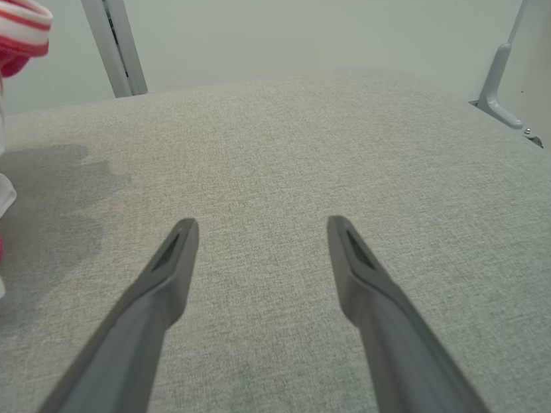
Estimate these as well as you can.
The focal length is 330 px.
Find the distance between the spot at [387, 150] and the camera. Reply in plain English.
In this image, the depth of the spot at [387, 150] is roughly 0.282 m.
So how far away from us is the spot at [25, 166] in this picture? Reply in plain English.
The camera sees the spot at [25, 166] at a depth of 0.263 m.
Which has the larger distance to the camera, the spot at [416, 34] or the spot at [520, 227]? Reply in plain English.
Depth comparison of the spot at [416, 34] and the spot at [520, 227]: the farther is the spot at [416, 34].
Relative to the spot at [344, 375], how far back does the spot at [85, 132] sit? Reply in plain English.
Depth-wise, the spot at [85, 132] exceeds the spot at [344, 375] by 0.155 m.
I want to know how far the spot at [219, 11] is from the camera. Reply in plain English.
Along the camera's viewing axis, the spot at [219, 11] is 0.658 m out.
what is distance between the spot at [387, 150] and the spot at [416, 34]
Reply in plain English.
Straight-line distance, the spot at [387, 150] to the spot at [416, 34]: 0.695 m.
